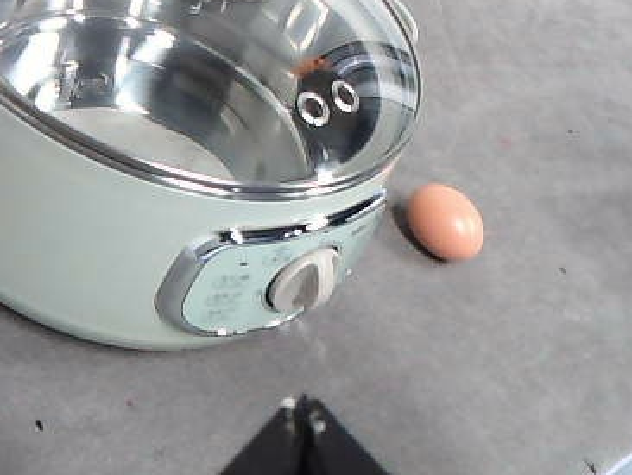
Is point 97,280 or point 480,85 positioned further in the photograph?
point 480,85

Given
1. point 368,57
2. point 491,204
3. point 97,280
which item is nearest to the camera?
point 97,280

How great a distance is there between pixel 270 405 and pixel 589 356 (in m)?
0.247

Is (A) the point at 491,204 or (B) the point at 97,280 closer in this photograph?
(B) the point at 97,280

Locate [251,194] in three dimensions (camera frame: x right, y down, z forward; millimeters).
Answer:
(-26, -17, 310)

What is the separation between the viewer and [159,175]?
0.292 m

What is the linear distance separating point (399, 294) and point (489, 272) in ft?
0.278

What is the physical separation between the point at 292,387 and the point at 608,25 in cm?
66.4

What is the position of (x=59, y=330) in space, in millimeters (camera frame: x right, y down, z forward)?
(-121, 44, 367)

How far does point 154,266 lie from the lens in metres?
0.326

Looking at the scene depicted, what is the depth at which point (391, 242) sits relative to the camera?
529mm

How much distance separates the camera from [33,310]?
13.94 inches

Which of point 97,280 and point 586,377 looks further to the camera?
point 586,377

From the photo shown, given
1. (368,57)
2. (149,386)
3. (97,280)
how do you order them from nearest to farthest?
(97,280)
(149,386)
(368,57)

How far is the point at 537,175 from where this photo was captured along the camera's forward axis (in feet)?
2.142

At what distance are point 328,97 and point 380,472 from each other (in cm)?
34.6

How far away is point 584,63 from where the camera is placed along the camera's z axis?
81.3 cm

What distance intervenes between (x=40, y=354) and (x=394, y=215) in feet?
0.871

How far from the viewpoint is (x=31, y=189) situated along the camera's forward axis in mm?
304

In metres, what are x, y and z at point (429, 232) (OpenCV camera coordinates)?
(0.076, -0.003, 0.525)

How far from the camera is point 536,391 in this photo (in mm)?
496

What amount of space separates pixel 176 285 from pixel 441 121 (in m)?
0.371

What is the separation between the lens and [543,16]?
2.770ft
